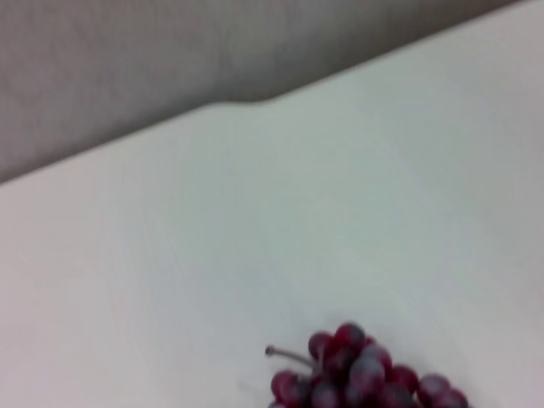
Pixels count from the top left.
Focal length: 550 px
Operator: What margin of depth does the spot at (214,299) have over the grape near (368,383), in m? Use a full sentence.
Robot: The camera's distance to the spot at (214,299) is greater than its distance to the grape near (368,383) by 0.102 meters.
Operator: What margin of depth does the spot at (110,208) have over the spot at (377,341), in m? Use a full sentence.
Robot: The camera's distance to the spot at (110,208) is greater than its distance to the spot at (377,341) by 0.096 meters.
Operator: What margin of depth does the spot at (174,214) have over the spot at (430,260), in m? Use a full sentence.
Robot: The camera's distance to the spot at (174,214) is greater than its distance to the spot at (430,260) by 0.056 meters.
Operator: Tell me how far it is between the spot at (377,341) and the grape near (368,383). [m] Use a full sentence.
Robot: distance from the spot at (377,341) to the grape near (368,383) is roughly 0.070 meters
